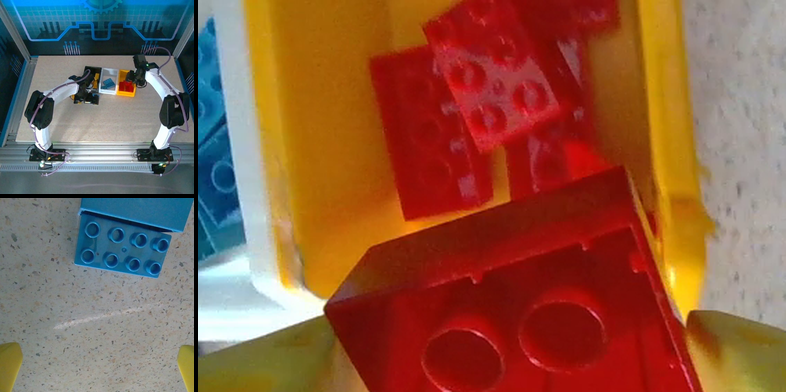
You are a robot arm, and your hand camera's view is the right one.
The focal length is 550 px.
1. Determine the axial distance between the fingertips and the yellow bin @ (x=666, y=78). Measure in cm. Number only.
5.9
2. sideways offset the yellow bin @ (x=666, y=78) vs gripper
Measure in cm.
3.5 right
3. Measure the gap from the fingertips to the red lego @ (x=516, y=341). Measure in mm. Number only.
10
